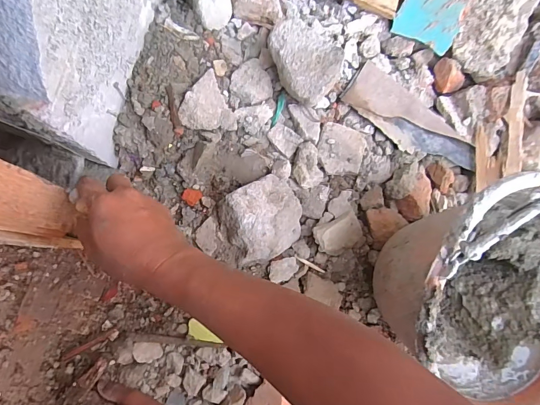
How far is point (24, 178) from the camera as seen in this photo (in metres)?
0.299

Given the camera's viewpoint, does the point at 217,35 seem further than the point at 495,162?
No

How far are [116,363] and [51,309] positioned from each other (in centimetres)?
12.3

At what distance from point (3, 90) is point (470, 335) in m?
0.594

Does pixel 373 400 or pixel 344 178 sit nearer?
pixel 373 400

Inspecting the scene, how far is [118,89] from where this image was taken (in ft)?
1.553

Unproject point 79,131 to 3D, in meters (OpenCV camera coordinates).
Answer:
(-0.218, -0.080, 0.411)

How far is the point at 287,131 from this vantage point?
542 mm

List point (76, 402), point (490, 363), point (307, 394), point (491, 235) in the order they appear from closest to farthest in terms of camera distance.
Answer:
1. point (307, 394)
2. point (491, 235)
3. point (490, 363)
4. point (76, 402)

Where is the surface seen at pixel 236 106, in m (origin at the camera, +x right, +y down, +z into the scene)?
(-0.050, -0.139, 0.530)

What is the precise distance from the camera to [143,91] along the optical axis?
0.496m

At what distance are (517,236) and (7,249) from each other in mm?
688

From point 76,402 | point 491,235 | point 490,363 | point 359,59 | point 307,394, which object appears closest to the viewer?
point 307,394

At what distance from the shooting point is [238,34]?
1.802 feet

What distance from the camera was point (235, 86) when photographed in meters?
0.529

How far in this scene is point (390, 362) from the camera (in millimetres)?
210

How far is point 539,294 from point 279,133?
0.393 meters

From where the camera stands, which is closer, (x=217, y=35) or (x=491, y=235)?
(x=491, y=235)

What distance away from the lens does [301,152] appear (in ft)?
1.741

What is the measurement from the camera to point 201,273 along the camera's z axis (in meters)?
0.289

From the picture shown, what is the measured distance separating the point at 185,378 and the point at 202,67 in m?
0.442

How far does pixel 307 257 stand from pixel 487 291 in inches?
9.34

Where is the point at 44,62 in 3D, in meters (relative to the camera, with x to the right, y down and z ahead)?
(-0.202, -0.124, 0.323)
